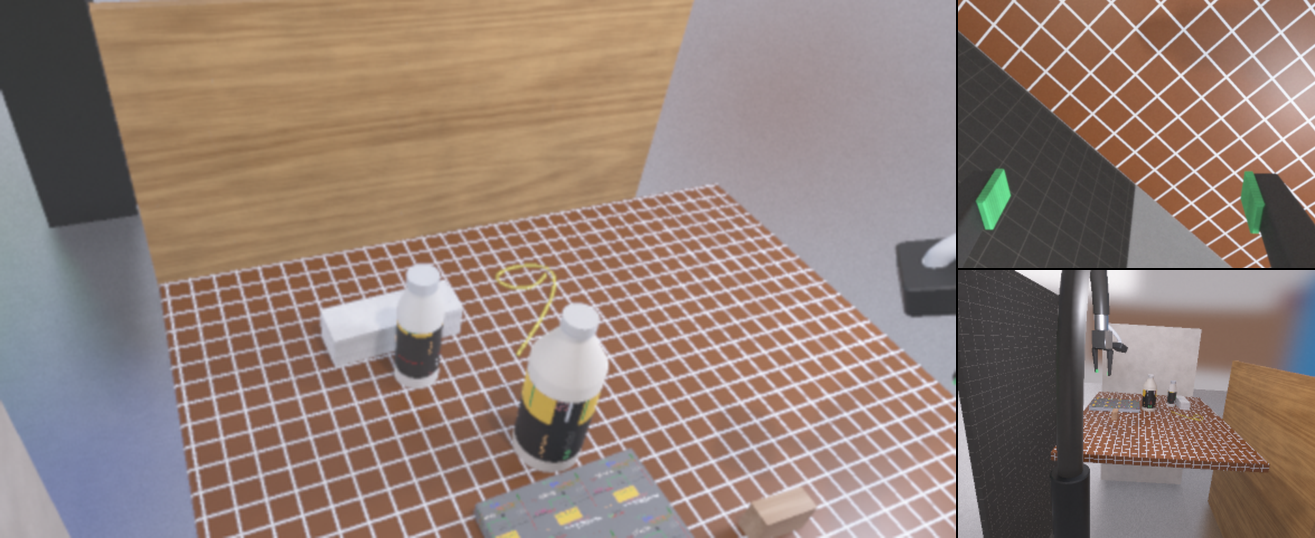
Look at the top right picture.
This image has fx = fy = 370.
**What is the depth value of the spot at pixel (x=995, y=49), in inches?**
11.4

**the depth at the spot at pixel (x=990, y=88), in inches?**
25.0

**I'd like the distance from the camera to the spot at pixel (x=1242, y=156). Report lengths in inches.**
12.7

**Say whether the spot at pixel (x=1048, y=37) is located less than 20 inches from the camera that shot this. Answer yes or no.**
yes

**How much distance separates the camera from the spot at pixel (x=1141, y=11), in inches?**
10.6

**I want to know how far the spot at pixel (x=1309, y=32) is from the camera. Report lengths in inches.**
10.6

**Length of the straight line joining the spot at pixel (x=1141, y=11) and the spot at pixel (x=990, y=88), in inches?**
17.5

